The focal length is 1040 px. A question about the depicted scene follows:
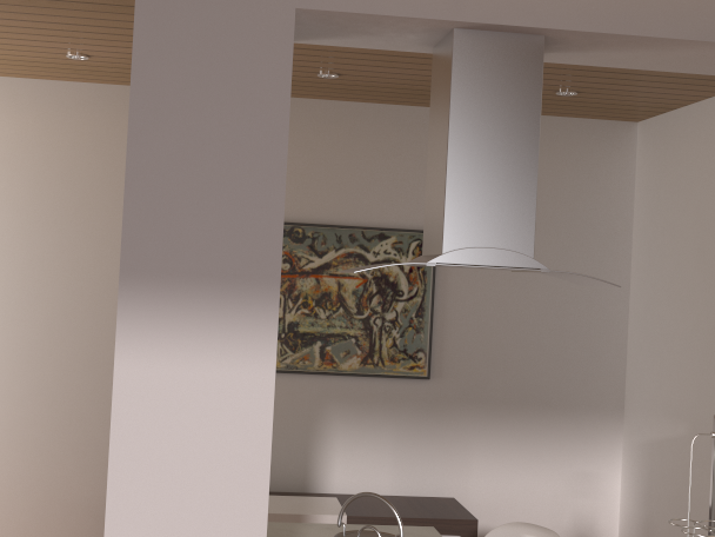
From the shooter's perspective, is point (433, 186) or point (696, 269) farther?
point (696, 269)

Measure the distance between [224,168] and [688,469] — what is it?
3335 mm

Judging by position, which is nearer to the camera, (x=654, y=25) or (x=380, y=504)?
(x=654, y=25)

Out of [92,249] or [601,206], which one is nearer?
[92,249]

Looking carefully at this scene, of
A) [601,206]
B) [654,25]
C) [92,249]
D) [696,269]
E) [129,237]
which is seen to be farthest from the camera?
[601,206]

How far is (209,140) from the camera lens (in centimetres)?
259

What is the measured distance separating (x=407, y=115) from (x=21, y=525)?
2962 mm

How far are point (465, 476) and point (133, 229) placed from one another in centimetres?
355

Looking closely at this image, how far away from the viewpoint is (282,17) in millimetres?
2615

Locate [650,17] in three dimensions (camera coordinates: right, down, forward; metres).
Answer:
(0.77, -0.66, 2.76)

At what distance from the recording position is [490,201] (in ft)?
9.09

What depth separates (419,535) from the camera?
4.15m

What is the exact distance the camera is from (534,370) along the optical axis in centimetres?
576

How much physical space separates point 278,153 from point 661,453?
3.46m

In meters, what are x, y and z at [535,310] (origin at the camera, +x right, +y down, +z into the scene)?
(0.97, 0.23, 5.76)

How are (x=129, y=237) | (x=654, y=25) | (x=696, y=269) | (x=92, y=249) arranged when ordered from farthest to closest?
1. (x=92, y=249)
2. (x=696, y=269)
3. (x=654, y=25)
4. (x=129, y=237)

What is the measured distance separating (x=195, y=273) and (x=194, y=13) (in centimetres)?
65

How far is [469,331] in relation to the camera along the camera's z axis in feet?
18.7

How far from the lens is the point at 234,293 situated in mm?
2596

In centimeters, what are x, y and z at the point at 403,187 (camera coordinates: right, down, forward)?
(25, -44, 565)

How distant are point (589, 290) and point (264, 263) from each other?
11.6 ft

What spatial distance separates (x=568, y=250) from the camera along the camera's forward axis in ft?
19.0

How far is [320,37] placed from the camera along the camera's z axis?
2.93 meters
